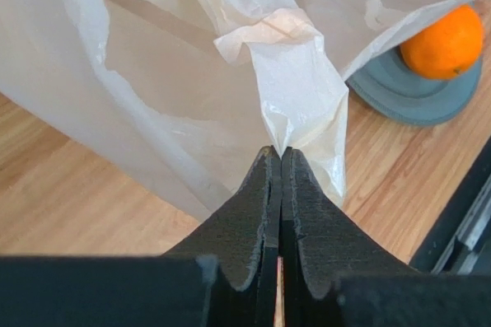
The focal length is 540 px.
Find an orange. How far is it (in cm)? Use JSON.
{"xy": [443, 49], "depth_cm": 46.6}
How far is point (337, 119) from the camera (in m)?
0.163
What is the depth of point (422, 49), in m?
0.470
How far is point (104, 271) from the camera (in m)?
0.034
